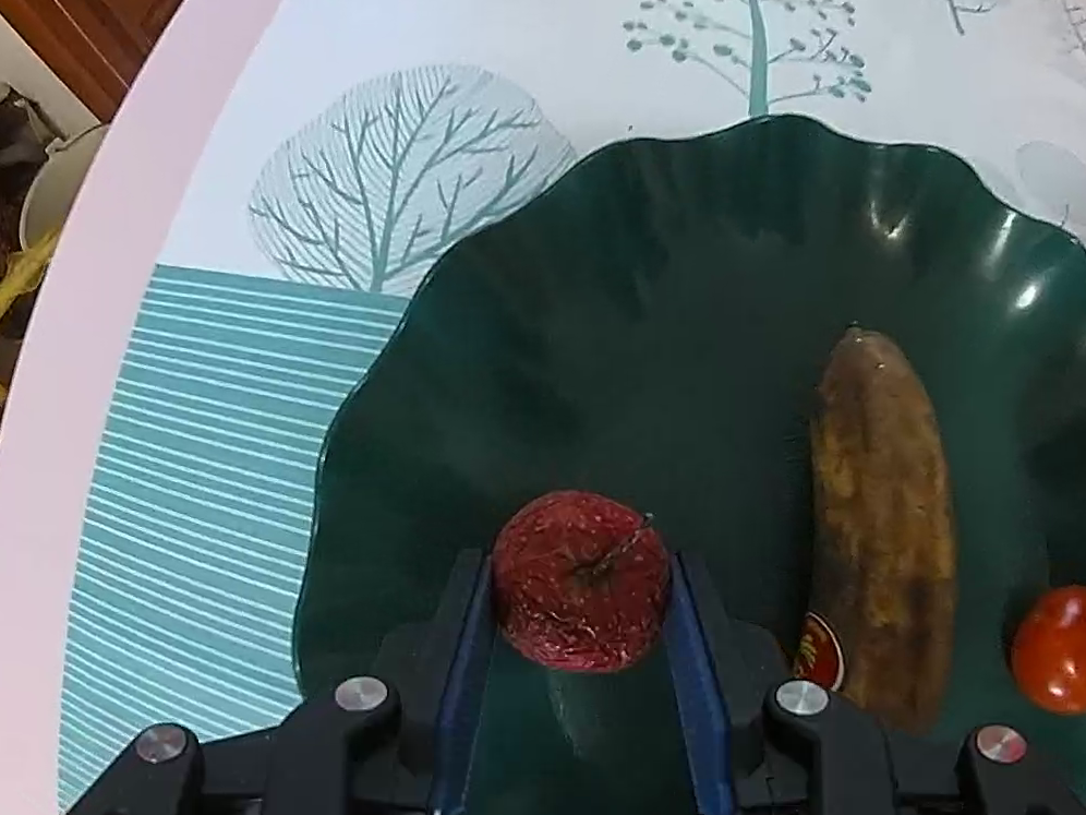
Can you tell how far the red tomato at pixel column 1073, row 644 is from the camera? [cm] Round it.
Approx. 12 cm

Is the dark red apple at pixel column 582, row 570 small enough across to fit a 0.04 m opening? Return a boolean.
True

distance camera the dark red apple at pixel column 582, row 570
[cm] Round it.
Approx. 11 cm

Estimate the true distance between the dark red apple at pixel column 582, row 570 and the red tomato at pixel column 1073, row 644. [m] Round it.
Approx. 0.12 m

